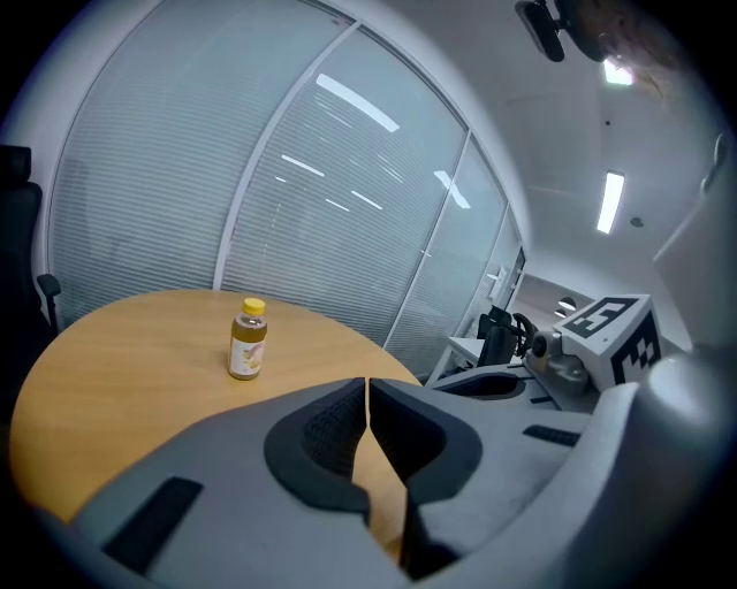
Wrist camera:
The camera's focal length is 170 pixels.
What distance separates the spot at (x=472, y=342) from the camera?
Answer:
The camera's distance to the spot at (x=472, y=342) comes out to 1.387 m.
Give me the range from the camera to the spot at (x=306, y=319).
Answer:
Looking through the camera, the spot at (x=306, y=319) is about 0.712 m away.
Looking at this photo, is the spot at (x=359, y=301) or the spot at (x=407, y=330) farther from where the picture was taken?
Answer:
Between the spot at (x=359, y=301) and the spot at (x=407, y=330), the greater distance from the camera belongs to the spot at (x=407, y=330).
